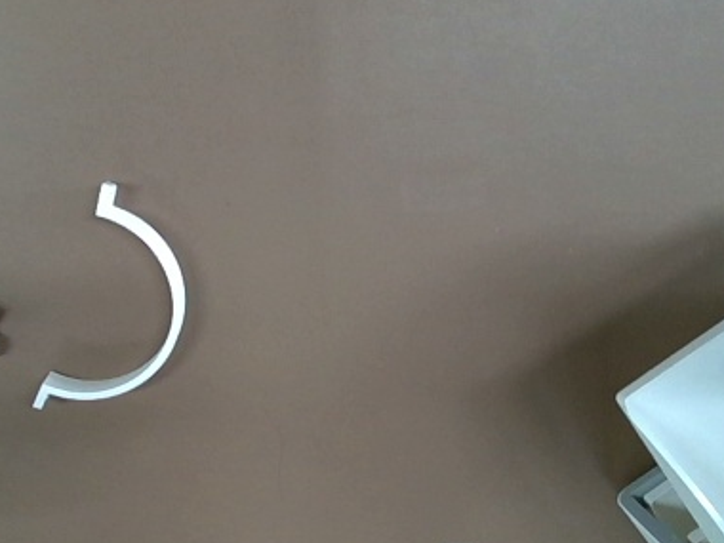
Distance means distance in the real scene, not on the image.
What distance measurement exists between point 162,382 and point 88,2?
0.305 meters

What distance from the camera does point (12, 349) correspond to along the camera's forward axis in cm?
57.9

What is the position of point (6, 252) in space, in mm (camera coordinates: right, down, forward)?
(-286, -16, 564)

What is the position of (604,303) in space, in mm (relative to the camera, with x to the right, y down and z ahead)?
(198, 27, 637)

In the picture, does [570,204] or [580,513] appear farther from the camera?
[580,513]

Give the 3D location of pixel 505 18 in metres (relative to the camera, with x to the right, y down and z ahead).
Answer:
(0.108, -0.193, 0.583)

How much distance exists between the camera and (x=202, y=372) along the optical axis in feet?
1.981

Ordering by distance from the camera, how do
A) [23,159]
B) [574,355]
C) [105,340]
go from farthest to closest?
[574,355] → [105,340] → [23,159]

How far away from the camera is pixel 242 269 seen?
0.592 m

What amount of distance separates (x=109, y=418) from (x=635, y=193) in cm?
46.9

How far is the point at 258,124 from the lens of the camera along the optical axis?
22.54 inches

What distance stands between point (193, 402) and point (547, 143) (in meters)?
0.356

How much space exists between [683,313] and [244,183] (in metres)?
0.379

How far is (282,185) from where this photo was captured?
22.98 inches

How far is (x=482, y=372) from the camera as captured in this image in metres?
0.635

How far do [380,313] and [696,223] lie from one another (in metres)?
0.266

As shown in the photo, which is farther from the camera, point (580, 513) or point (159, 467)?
point (580, 513)

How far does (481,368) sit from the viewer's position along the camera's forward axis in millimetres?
635

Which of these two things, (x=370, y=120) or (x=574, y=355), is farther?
(x=574, y=355)

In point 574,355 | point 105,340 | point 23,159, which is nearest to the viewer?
point 23,159

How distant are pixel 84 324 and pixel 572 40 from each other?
44.6 cm

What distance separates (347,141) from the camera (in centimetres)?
58.4

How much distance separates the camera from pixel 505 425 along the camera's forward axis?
648 mm
